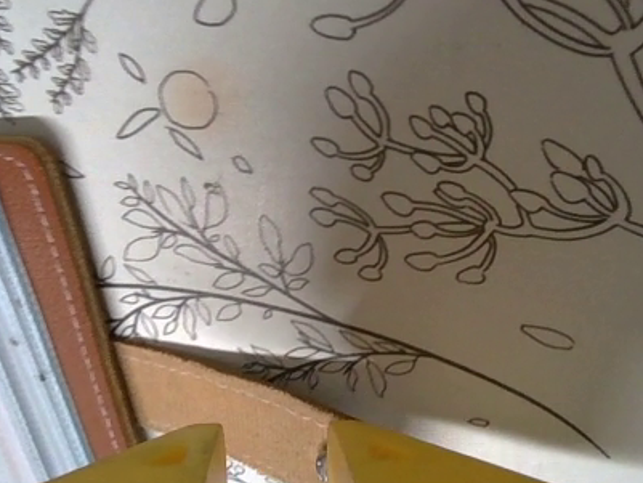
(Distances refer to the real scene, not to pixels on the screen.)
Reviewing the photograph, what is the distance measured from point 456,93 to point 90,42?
5.2cm

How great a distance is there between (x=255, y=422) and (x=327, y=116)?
0.194 ft

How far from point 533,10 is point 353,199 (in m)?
0.032

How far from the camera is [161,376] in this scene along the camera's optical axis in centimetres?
11.5

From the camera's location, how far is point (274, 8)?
76 millimetres

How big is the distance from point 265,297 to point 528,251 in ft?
0.132

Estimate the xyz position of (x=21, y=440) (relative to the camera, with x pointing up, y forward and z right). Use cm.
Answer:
(-4.1, 12.6, -6.2)

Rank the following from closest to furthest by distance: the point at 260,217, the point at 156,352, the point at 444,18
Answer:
1. the point at 444,18
2. the point at 260,217
3. the point at 156,352

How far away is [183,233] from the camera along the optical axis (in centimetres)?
9.9

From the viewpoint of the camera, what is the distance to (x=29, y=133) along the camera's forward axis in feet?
0.323

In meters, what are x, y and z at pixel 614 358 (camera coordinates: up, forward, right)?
(-0.015, 0.086, 0.038)

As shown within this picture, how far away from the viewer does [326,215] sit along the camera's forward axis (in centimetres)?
8.9

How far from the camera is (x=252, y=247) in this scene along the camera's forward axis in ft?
0.314

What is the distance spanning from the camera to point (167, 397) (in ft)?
0.385

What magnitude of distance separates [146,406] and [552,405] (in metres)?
0.073

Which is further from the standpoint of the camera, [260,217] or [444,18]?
[260,217]

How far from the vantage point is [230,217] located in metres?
0.094

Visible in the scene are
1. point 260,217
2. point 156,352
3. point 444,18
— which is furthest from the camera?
point 156,352

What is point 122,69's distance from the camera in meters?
0.087

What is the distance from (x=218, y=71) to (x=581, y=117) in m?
0.045

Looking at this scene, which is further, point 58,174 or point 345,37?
point 58,174

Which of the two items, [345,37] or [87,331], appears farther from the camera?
[87,331]

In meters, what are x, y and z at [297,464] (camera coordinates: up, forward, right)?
(-0.040, 0.113, -0.004)
